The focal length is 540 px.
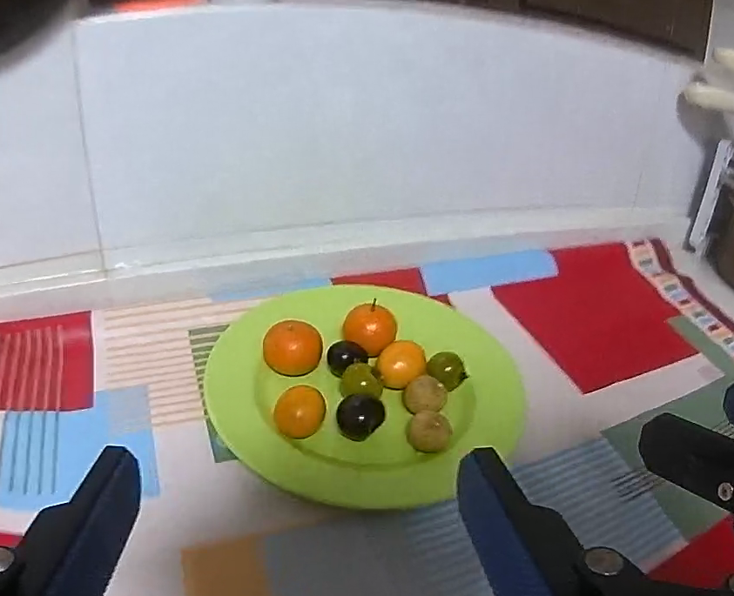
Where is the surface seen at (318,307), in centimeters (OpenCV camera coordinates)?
(-3.9, 0.8, 42.7)

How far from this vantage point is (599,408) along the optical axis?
14.95 inches

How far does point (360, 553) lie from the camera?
0.265 meters

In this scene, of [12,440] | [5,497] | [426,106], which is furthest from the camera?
[426,106]

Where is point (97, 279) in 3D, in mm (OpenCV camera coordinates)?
(-214, -16, 389)

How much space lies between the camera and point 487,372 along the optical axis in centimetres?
38.2

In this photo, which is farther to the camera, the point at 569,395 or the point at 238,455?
the point at 569,395

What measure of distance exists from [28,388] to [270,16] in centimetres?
32.2

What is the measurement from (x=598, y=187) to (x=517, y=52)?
20.2 cm

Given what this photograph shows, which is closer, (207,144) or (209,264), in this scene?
(207,144)

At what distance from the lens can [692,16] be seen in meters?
0.555

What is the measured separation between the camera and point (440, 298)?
1.576 ft

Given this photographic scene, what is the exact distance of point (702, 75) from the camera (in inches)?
20.76

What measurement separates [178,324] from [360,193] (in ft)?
0.618

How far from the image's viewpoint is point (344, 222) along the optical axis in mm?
463

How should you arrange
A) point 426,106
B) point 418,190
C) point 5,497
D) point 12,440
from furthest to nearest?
point 418,190
point 426,106
point 12,440
point 5,497

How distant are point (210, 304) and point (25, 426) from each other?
0.177 meters

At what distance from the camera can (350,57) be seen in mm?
383

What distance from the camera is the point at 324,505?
0.950 ft

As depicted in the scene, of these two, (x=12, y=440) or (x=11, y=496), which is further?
(x=12, y=440)

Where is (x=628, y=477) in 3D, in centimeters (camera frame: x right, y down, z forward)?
(18.4, 12.0, 32.4)

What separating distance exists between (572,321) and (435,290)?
0.133 m

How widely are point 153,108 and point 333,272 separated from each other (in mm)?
206
